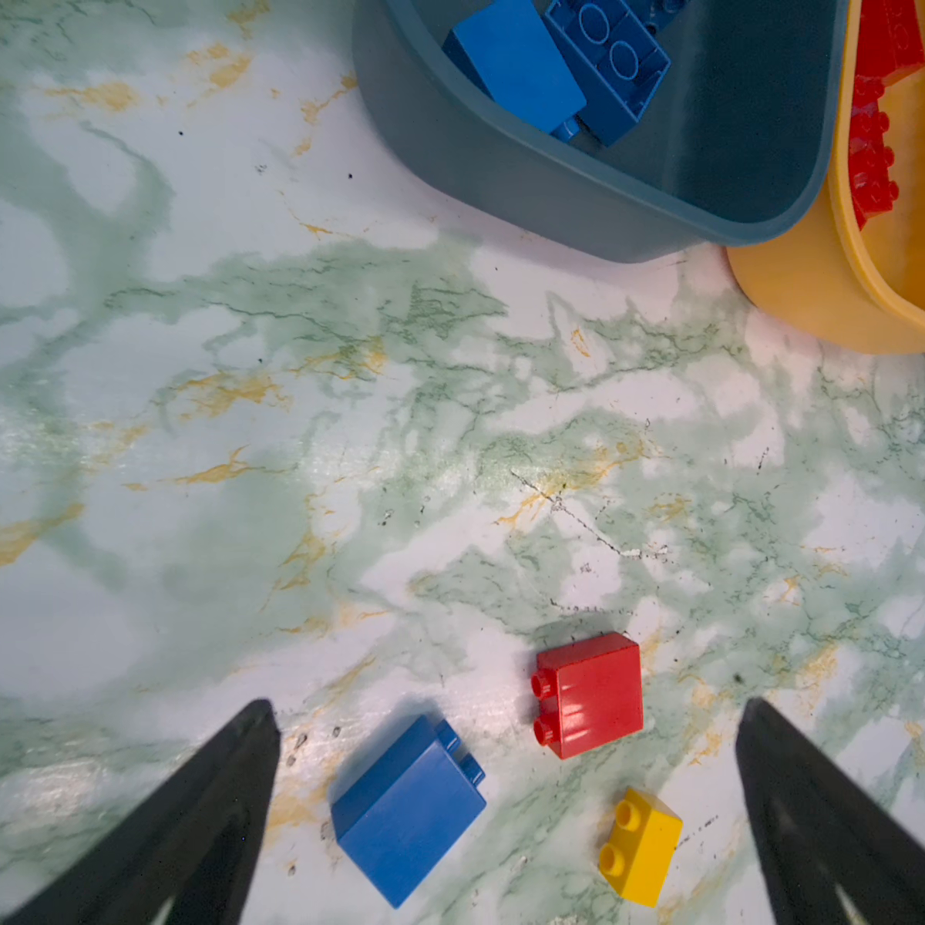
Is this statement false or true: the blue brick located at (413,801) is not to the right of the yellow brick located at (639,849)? true
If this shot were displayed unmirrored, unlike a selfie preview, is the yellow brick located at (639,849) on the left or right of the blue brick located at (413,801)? right
